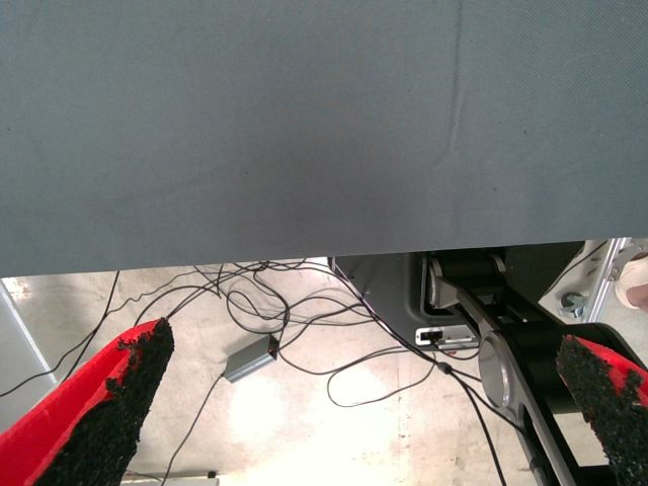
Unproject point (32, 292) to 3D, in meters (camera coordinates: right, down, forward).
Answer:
(-1.011, 0.154, 1.321)

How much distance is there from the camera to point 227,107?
0.223 m

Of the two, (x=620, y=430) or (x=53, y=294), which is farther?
(x=53, y=294)

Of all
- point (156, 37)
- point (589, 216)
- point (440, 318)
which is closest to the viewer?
point (156, 37)

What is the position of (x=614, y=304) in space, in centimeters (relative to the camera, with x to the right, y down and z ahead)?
(102.7, 20.8, 141.1)

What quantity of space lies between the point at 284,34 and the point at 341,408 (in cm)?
170.1

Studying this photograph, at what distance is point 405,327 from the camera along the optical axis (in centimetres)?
104.0

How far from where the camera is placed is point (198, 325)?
1.428 metres

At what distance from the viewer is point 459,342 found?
1.054 m

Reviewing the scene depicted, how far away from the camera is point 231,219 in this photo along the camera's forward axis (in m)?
0.258

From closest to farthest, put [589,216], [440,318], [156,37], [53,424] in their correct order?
[53,424] → [156,37] → [589,216] → [440,318]

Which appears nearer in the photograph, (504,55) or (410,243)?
(504,55)

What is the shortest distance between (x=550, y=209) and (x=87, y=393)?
0.277 meters

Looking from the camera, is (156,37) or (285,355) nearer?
(156,37)

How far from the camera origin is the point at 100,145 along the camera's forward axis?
231mm

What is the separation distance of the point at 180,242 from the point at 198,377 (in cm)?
146.4

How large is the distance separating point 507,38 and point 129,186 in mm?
237

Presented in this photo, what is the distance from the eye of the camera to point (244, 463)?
1877 millimetres

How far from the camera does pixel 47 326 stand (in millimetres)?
1396

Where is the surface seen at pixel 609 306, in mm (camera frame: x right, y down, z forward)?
(1006, 215, 1409)

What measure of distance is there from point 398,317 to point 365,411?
2.871 feet

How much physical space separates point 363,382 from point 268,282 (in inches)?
24.50

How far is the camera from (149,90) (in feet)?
0.712
